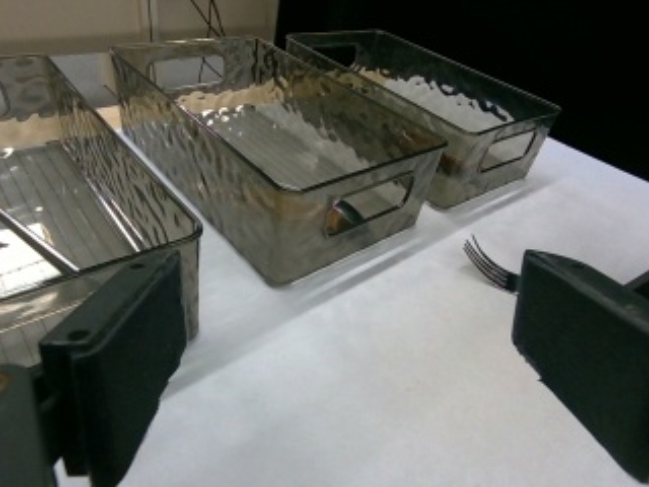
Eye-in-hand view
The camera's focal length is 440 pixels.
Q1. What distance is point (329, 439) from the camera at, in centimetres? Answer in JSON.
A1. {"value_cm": 21.7}

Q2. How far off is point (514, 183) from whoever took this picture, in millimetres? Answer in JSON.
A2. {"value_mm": 459}

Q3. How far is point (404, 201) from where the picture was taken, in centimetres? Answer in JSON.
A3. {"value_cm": 33.3}

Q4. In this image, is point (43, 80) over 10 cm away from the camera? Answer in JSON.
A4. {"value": true}

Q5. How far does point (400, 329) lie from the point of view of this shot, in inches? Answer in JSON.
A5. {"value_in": 11.0}

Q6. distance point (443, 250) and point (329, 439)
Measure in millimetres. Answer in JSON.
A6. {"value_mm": 186}

